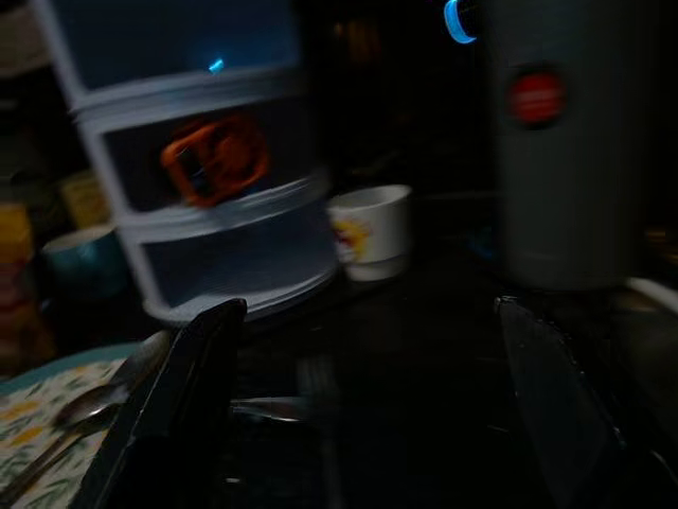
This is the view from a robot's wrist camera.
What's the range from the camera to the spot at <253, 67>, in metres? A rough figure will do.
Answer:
0.39 m
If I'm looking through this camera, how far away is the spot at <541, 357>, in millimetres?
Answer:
86 mm
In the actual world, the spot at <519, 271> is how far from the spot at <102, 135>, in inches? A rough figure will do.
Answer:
16 in
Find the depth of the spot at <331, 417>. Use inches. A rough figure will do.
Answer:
11 in
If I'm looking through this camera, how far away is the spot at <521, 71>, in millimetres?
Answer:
328 mm
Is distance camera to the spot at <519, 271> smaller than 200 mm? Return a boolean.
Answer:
False
